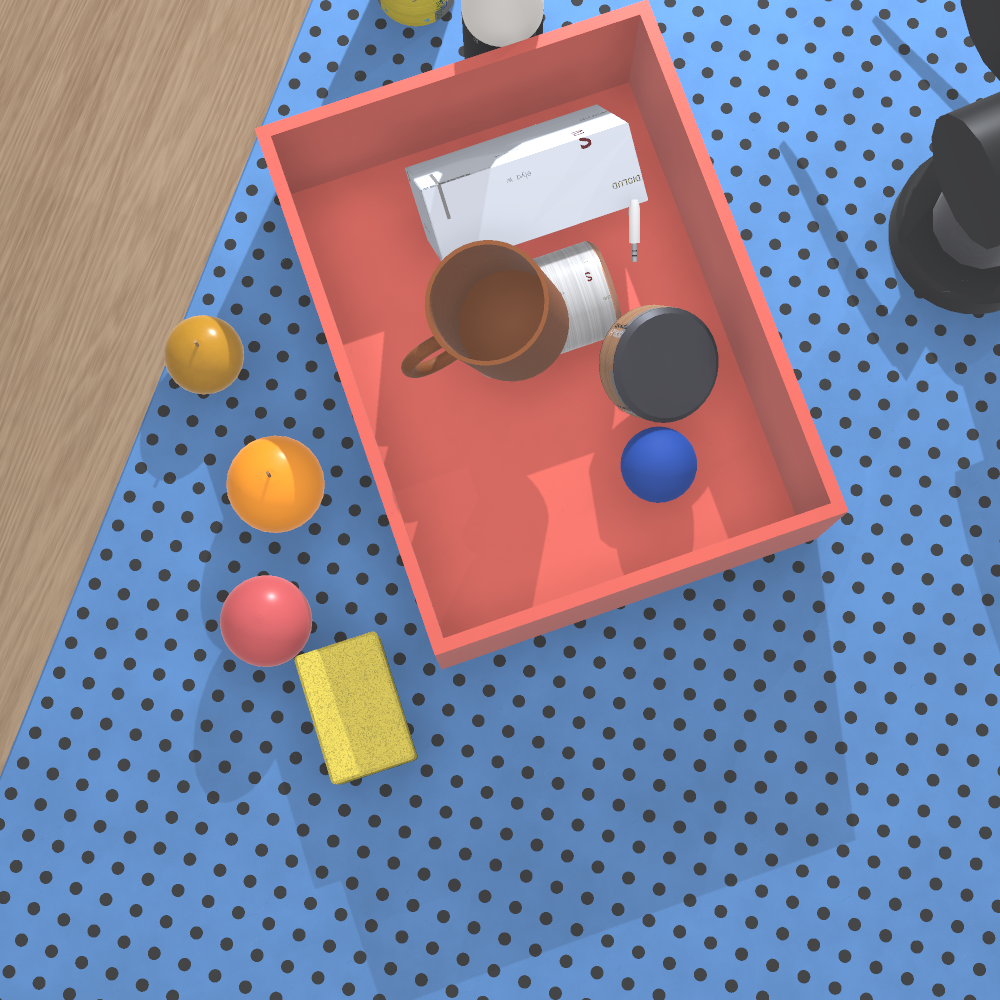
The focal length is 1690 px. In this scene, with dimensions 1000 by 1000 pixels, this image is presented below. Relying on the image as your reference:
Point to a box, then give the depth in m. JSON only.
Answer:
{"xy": [528, 181], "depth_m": 1.214}

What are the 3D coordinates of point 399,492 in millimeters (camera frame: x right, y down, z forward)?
(-76, -6, 1280)

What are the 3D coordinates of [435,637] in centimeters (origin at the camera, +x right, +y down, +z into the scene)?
(-4.4, 9.3, 114.3)

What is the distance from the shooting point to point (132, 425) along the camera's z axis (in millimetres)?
2163

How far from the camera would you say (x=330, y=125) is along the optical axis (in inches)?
48.21

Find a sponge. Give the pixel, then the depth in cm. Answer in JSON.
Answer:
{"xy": [355, 708], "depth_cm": 121.4}

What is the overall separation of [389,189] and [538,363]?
0.24m

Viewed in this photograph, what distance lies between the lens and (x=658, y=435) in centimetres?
123.5

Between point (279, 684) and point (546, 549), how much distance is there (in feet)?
0.73

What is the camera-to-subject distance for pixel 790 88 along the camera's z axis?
1.34m

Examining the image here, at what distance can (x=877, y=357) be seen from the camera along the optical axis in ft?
4.26

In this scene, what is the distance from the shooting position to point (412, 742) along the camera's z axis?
4.051 ft

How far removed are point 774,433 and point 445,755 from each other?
1.120 ft

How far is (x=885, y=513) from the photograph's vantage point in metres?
1.28

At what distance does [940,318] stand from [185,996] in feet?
2.50

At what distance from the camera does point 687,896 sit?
1.23 m
